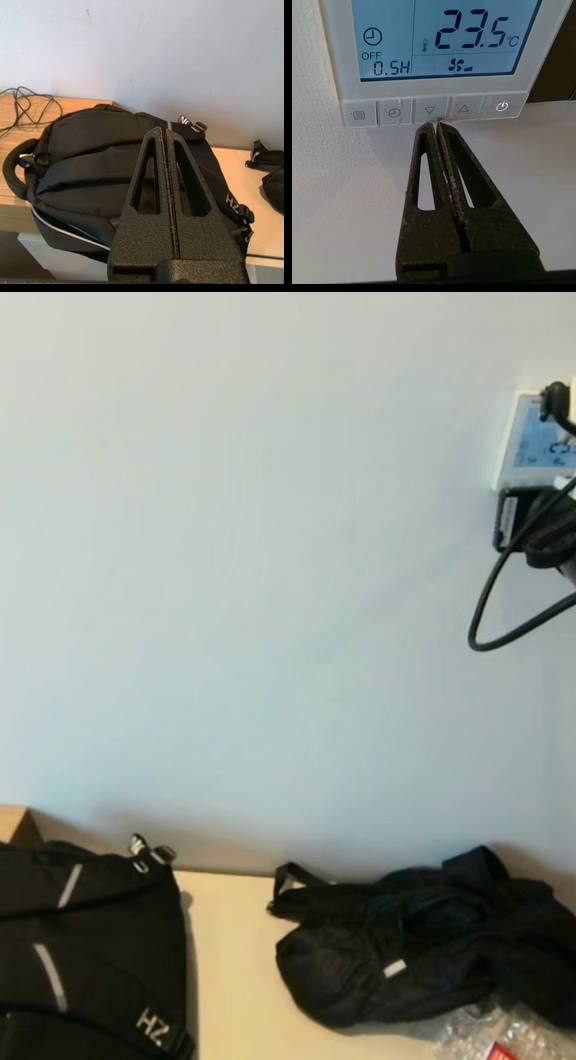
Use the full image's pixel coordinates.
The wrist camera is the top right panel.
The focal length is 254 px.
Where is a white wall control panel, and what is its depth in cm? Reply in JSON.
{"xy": [435, 88], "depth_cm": 10.3}
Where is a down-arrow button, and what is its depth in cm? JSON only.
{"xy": [429, 110], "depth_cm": 11.1}
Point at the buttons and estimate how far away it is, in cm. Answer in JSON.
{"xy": [394, 113], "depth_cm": 11.0}
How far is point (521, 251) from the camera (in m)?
0.068
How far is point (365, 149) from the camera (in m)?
0.151
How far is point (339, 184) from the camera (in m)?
0.172
